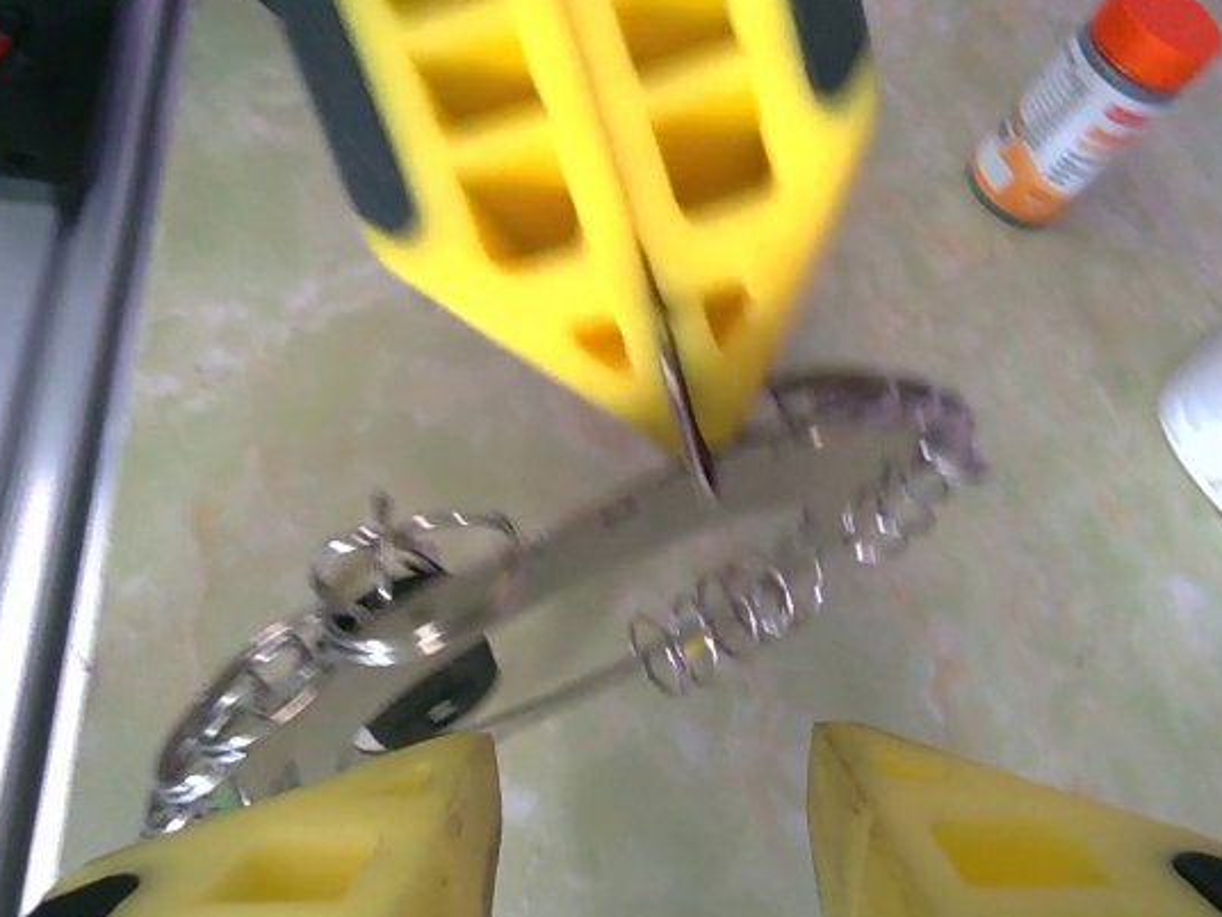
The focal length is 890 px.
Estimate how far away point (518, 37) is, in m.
0.081
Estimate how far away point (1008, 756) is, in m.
0.305
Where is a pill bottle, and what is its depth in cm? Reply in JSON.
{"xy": [1150, 39], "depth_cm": 35.6}
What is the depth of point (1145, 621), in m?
0.350
